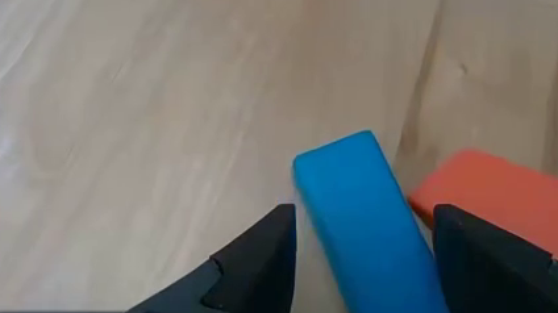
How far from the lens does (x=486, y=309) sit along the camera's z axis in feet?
0.24

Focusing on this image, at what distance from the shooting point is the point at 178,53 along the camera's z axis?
0.14 metres

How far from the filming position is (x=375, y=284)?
0.346 ft

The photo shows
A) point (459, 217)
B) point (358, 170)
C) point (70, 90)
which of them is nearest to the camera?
point (459, 217)

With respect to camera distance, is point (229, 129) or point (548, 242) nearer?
point (548, 242)

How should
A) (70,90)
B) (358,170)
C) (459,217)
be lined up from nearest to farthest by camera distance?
(459,217) → (358,170) → (70,90)

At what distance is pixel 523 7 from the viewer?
0.501 feet

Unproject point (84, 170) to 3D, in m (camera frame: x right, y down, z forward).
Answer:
(-0.056, 0.004, 0.130)

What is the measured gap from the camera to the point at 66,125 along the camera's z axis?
13.4 cm

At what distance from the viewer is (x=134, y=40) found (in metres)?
0.14

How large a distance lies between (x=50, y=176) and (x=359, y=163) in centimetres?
8.9

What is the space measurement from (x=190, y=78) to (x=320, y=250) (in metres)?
0.07

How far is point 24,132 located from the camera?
0.13 meters

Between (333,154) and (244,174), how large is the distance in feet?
0.10

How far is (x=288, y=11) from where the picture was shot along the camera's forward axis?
14.9 cm

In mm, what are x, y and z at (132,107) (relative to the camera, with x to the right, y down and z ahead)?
(-45, -15, 136)

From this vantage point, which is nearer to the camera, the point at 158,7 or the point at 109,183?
the point at 109,183

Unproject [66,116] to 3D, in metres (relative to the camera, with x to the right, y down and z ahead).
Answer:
(-0.064, -0.012, 0.135)

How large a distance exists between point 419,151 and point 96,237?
0.323 feet

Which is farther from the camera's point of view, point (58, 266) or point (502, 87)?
point (502, 87)

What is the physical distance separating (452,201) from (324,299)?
0.04 metres

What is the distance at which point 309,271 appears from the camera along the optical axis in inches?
4.75

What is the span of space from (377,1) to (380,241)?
0.293ft
